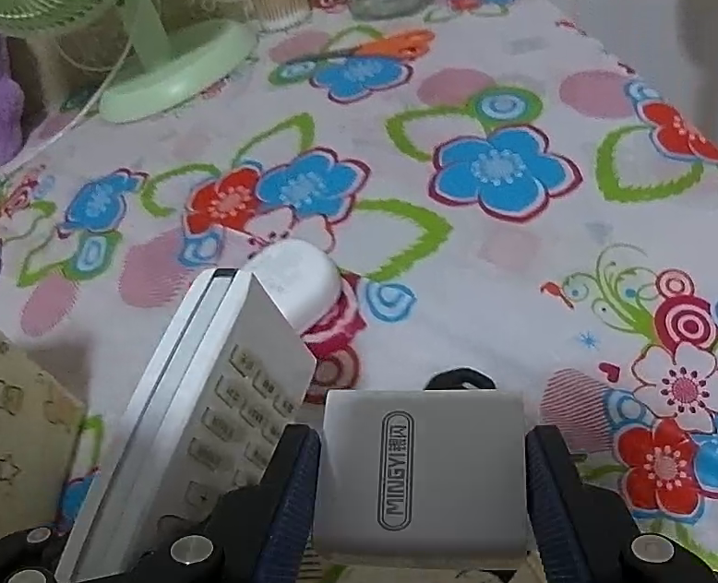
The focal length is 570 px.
Operator: So how far is the spot at pixel [108, 460] from the spot at pixel [438, 533] (centimeters)? Leave out the unit.
Robot: 7.6
Operator: I'm trying to tell which is farther from the camera, the spot at pixel [41, 64] or the spot at pixel [145, 473].
Robot: spot at pixel [41, 64]
Operator: what is distance of the spot at pixel [631, 522] to the camera
[centimeters] Leave out the unit.
Robot: 8.0
Operator: The spot at pixel [438, 533] is how far from the camera (centimeters)? Leave out the unit.
Robot: 10.7
Operator: How far from the camera would you say the spot at pixel [460, 318] is (centimeters)? Leave out the unit.
Robot: 24.0
